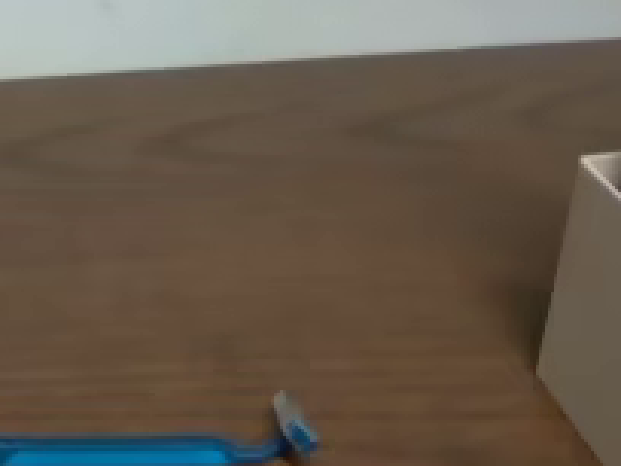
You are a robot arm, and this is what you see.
Prompt: the depth at the razor seen at (141, 455) in cm?
Response: about 33.0 centimetres

Prompt: Is the spot at pixel (171, 248) or is the spot at pixel (601, 312) the farther one from the camera?
Response: the spot at pixel (171, 248)

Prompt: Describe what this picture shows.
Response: A blue razor-like item with a long handle lies on a brown wood-grain surface, with part of a pale, open-topped box-like container at the right and a pale wall behind.

Prompt: Kindly provide the distance between the spot at pixel (415, 71) and the razor seen at (141, 455). Use cm.
Response: about 36.0 centimetres

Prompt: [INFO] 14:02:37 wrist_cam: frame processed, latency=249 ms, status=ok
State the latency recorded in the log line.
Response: 249 ms

